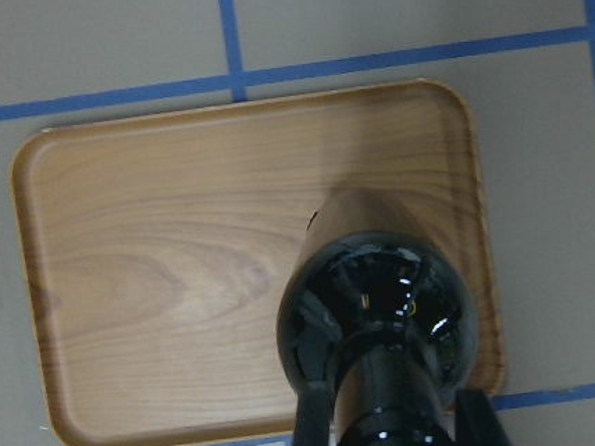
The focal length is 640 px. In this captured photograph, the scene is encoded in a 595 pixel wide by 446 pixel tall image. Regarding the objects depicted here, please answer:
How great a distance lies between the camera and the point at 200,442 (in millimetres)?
457

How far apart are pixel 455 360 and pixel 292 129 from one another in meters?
0.251

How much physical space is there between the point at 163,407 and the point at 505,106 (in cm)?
31.3

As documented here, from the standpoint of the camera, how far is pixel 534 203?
16.84 inches

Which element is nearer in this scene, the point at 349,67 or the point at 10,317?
the point at 349,67

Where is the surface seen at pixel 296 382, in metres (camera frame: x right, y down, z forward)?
(0.000, 0.054, 0.222)

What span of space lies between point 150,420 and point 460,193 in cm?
26.5

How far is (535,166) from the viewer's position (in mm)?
426

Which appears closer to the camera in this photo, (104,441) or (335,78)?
(335,78)

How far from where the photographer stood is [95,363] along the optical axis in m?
0.459

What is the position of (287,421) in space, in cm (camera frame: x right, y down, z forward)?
(-0.7, 13.7, 45.2)

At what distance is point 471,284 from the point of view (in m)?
0.434

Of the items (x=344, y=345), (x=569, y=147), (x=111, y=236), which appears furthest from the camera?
(x=111, y=236)

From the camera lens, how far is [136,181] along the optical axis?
447 mm

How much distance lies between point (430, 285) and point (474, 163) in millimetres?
230

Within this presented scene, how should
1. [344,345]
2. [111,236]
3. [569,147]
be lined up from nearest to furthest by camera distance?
[344,345] → [569,147] → [111,236]

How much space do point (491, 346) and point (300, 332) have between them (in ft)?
0.845

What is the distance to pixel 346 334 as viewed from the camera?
0.671 feet

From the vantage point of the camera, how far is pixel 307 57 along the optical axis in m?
0.432

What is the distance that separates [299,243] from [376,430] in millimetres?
304

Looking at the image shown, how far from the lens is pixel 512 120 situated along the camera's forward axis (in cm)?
42.5

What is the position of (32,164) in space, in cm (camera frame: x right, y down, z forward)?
(-18.0, -4.0, 45.1)
